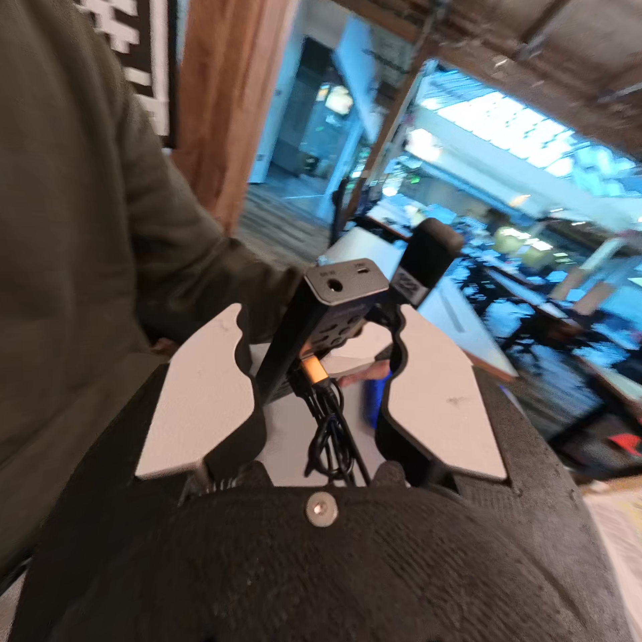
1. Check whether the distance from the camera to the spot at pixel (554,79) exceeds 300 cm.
yep
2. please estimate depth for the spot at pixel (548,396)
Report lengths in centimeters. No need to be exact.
304
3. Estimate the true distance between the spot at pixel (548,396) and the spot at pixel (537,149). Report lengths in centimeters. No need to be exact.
436
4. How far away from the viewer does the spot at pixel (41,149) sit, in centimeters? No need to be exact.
22
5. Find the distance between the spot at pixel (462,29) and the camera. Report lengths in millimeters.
3708
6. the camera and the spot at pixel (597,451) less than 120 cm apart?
nope
